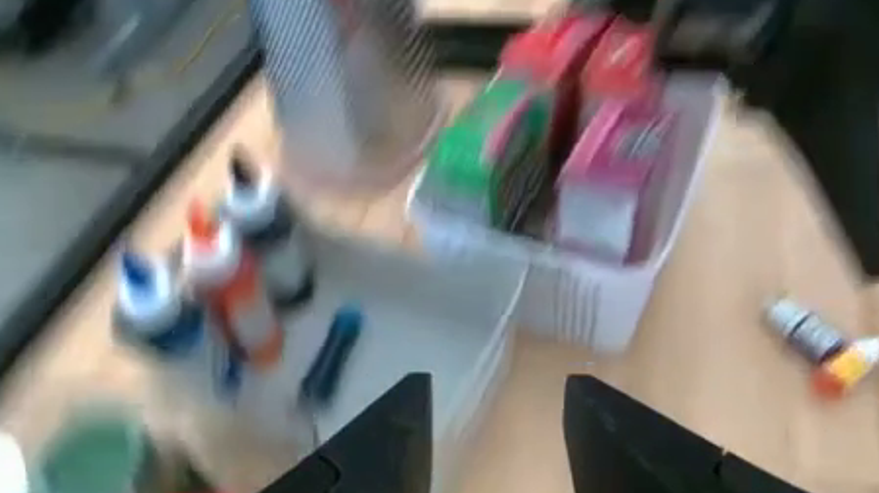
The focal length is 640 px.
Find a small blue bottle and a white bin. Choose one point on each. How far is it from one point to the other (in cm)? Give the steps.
Small blue bottle: at (157, 317), depth ≈ 32.3 cm
White bin: at (584, 298), depth ≈ 33.7 cm
Offset in the image plane ≈ 22.1 cm
Depth offset = 33.7 − 32.3 = 1.4 cm
Total distance = √(offset in the image plane² + depth offset²) = √(22.1² + 1.4²) = 22.1 cm
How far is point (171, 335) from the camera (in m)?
0.331
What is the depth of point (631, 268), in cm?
32.5
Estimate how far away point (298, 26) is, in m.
0.429
